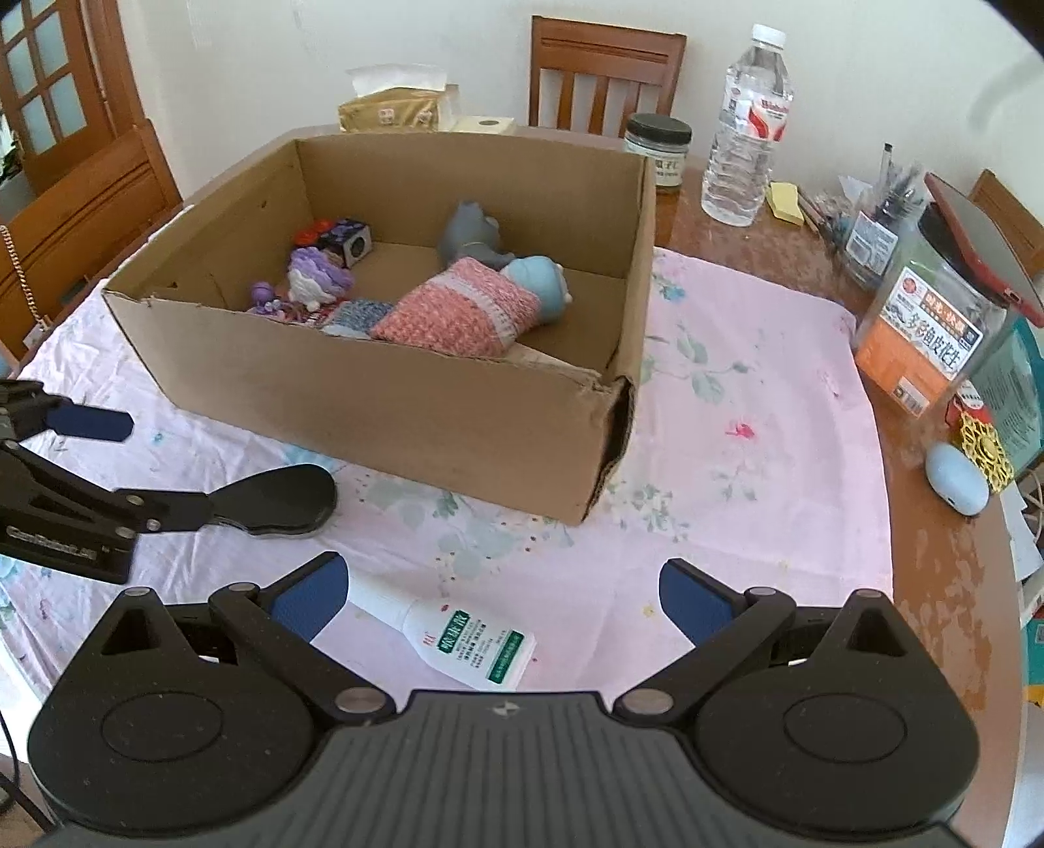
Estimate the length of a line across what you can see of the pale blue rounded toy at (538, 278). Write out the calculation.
Real span: about 4.3 cm
Endpoints: (522, 257), (563, 312)
Apparent span = sqrt((563 - 522)^2 + (312 - 257)^2) = 69 px
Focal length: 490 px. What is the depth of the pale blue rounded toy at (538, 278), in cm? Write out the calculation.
Depth = focal length * real span / apparent span = 490 * 4.3 / 69 = 30.5 cm
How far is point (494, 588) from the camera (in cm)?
21.7
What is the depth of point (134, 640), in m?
0.066
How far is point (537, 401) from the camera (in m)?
0.163
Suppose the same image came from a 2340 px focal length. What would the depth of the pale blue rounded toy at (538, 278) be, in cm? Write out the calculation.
Depth = focal length * real span / apparent span = 2340 * 4.3 / 69 = 145.8 cm
